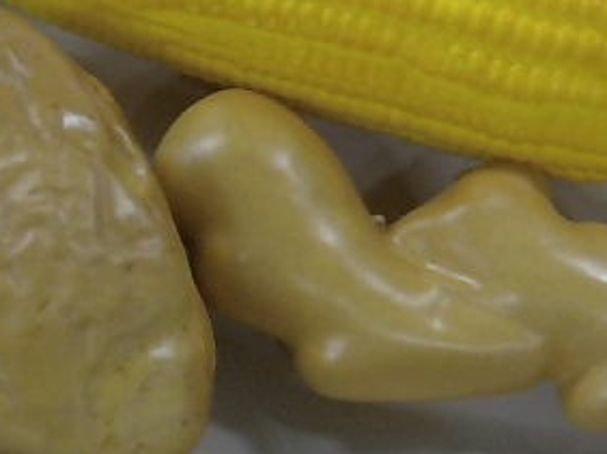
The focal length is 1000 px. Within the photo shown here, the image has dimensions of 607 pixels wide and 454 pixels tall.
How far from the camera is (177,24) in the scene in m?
0.223

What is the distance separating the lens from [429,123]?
22.7 centimetres

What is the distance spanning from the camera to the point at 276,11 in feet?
0.714

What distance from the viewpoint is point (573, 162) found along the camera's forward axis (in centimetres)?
23.1

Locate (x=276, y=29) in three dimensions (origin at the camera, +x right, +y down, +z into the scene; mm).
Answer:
(-6, -44, 219)

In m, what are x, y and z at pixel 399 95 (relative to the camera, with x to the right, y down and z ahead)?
(0.022, -0.029, 0.223)

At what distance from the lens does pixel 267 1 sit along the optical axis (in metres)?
0.217

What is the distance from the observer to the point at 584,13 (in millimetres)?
215

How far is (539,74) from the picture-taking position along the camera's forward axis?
218 millimetres

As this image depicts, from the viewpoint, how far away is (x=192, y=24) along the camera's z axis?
22.2 cm

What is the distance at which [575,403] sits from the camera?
0.672 feet

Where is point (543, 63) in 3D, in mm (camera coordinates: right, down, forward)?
(53, -36, 218)
